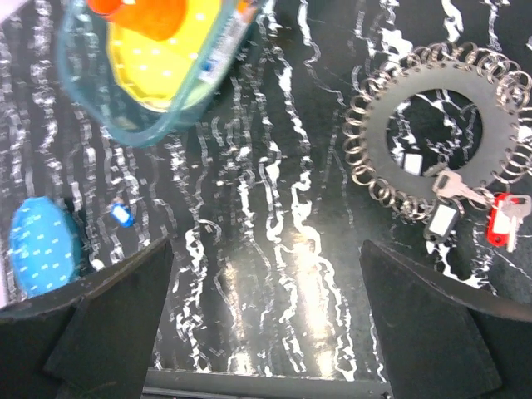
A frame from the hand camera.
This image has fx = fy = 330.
**Question:** For alignment with the silver key near (516, 207), would you move the gripper left or right?
**Answer:** Right

**Question:** how far is the hand from the red-headed key near (499, 226) at the finger tips
**Answer:** 25.5 centimetres

**Question:** How far is the silver key near (516, 207) beyond where the jaws currently end, along the gripper axis?
**Answer:** 10.0 centimetres

